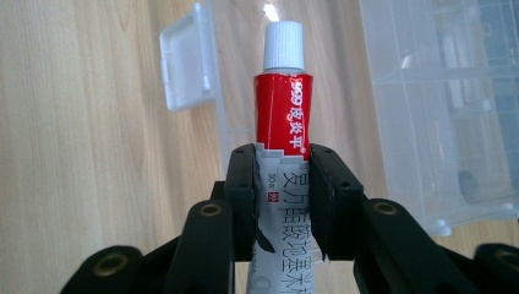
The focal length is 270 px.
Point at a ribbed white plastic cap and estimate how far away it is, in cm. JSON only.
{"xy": [283, 56], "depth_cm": 9.3}
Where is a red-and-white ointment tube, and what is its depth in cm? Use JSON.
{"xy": [279, 267], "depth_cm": 9.4}
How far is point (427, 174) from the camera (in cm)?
33.4
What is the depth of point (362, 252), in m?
0.073
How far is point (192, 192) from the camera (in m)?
0.266
